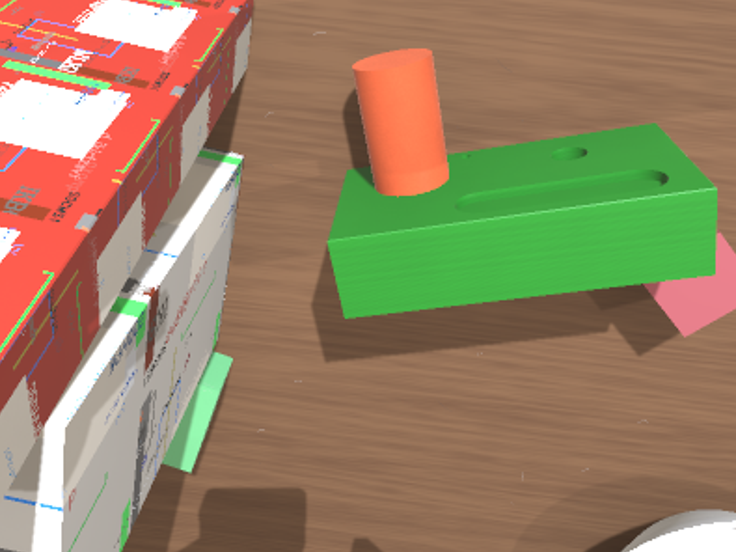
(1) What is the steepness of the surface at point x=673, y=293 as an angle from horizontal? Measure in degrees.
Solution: 0
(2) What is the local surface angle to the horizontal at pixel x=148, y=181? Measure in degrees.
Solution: 90
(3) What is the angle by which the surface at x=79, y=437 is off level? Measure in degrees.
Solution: 90
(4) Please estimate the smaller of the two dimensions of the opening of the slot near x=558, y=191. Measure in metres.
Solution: 0.02
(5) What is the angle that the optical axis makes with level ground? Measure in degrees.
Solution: 61
